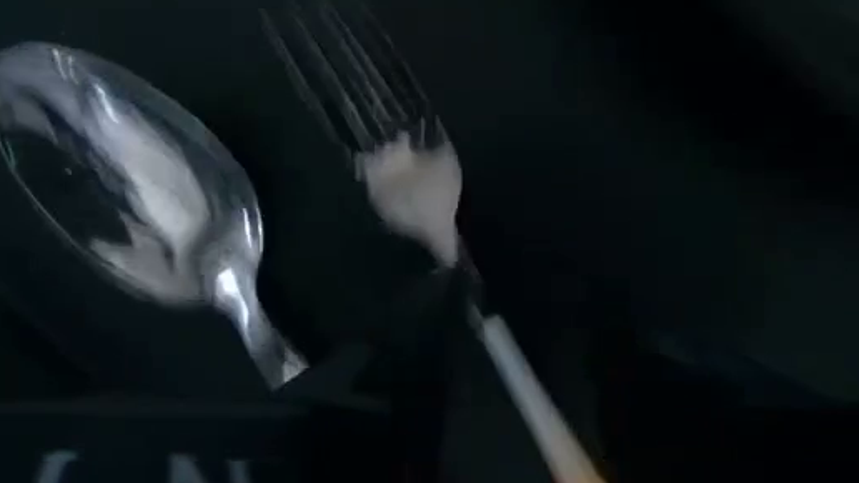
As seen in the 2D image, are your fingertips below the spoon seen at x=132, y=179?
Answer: yes
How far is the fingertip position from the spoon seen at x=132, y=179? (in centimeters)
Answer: 8.6
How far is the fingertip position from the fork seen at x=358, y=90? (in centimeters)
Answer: 5.6
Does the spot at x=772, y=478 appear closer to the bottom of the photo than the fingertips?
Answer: yes
